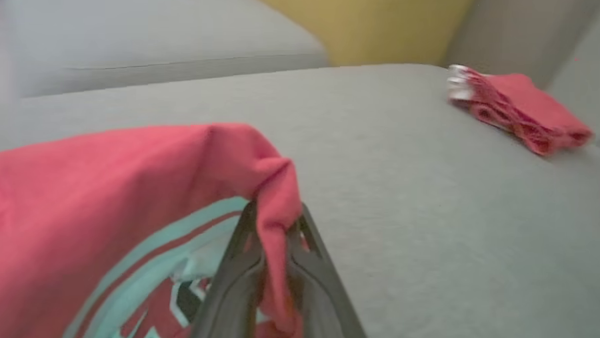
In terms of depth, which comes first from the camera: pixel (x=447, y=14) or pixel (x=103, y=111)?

Pixel (x=103, y=111)

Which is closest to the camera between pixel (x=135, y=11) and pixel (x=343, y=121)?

Pixel (x=343, y=121)

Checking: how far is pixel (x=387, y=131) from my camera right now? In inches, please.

About 13.7 inches

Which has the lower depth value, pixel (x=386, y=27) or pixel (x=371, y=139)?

Pixel (x=371, y=139)

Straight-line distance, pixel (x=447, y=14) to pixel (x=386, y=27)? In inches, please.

About 7.0 inches

